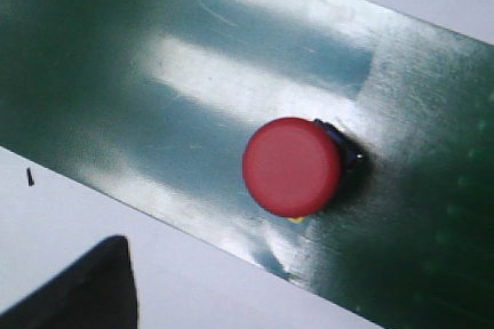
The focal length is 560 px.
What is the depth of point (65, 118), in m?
0.311
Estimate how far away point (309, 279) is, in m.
0.282
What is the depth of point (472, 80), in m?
0.274
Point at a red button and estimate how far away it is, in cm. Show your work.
Location: (291, 166)
Opposite edges: (256, 132), (326, 202)
Size in the image = √((326 - 256)² + (202 - 132)²) = 99 px
Real size ≈ 3.2 cm
Distance = focal length × real size / size in the image = 560 × 3.2 / 99 = 18.1 cm
